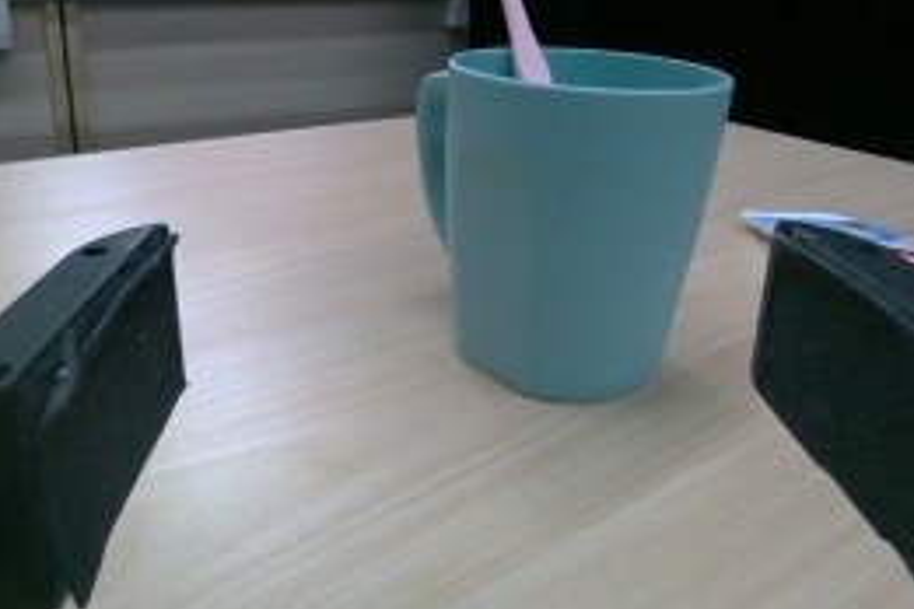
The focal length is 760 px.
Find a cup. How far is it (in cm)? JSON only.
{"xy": [569, 162], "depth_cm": 20.7}
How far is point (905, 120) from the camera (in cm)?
94.4
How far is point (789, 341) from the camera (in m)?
0.092
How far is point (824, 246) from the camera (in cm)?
8.8
